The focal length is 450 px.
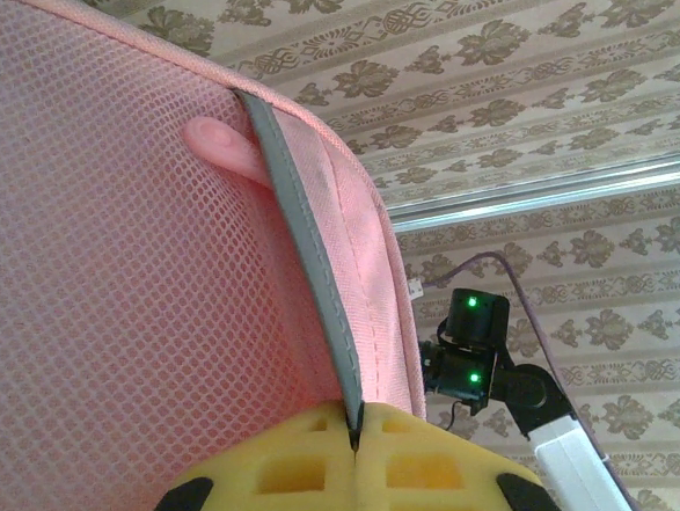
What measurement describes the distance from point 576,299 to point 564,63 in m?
0.438

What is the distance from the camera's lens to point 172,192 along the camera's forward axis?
108 mm

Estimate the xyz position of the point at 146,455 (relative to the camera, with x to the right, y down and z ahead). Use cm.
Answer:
(-4.0, 4.2, 9.3)

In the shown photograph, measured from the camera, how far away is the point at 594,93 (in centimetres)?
55.3

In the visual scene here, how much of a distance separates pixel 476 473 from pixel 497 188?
82.6 cm

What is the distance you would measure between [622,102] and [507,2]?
278 mm

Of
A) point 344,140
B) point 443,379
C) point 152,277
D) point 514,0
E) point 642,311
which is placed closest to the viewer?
point 152,277

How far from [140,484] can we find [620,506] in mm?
508

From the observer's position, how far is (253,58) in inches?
17.72

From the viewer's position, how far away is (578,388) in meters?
0.747

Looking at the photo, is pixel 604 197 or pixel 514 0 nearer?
pixel 514 0

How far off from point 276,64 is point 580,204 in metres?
0.616

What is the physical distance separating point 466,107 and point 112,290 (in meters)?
0.546

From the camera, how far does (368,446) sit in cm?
7.1

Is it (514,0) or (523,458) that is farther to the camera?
(523,458)

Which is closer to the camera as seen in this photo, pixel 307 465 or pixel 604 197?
pixel 307 465

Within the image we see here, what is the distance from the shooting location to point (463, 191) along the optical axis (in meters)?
0.842

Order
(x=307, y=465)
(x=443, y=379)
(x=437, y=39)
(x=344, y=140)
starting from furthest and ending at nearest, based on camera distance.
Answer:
(x=344, y=140), (x=443, y=379), (x=437, y=39), (x=307, y=465)

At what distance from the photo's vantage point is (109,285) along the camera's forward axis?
0.100 m

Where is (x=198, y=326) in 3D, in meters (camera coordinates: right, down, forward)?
(-0.032, 0.016, 0.103)

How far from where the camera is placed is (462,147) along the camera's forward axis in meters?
0.670

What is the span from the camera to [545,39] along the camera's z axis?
0.455 m

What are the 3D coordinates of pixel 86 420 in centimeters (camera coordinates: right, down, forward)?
(-5.1, 3.3, 9.1)
